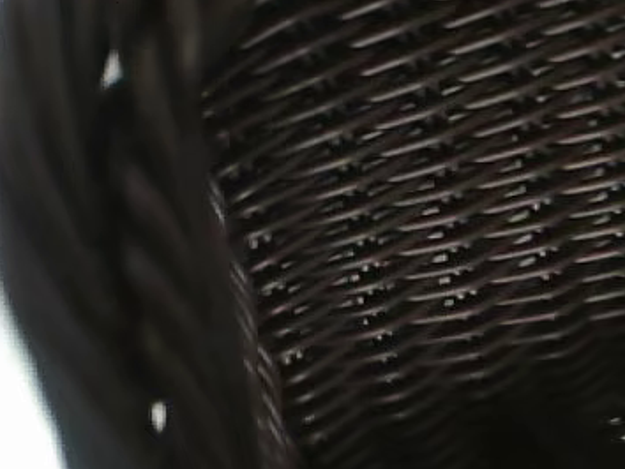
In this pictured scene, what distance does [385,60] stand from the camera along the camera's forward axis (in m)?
0.21

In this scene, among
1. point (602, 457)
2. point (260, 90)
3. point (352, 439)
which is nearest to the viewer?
point (602, 457)

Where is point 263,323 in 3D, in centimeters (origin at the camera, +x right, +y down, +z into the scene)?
(-1.2, 2.1, 21.7)

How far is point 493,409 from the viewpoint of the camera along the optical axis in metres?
0.25

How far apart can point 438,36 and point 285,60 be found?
3.8 cm

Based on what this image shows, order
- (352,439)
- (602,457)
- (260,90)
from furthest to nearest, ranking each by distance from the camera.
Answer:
(352,439) > (260,90) > (602,457)

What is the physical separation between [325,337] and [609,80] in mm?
95

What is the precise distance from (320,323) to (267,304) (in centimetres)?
1.6

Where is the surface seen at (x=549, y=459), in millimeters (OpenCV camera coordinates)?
(27, 26, 106)

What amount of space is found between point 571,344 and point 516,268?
2.8 centimetres

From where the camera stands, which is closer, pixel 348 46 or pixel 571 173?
pixel 348 46

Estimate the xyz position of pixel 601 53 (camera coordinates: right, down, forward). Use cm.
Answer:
(7.0, -4.4, 23.1)

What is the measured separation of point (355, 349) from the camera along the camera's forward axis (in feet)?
0.75

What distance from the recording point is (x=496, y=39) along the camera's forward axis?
0.724 feet

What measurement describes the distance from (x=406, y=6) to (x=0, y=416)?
0.425 feet

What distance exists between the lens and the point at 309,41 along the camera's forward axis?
0.670ft

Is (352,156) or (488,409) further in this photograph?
(488,409)

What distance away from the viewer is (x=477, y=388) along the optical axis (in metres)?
0.24

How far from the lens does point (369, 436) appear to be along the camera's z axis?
0.779 feet

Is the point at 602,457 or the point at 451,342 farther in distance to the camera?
the point at 451,342

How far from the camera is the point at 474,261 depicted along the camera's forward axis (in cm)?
23.3

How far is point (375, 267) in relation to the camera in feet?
0.74
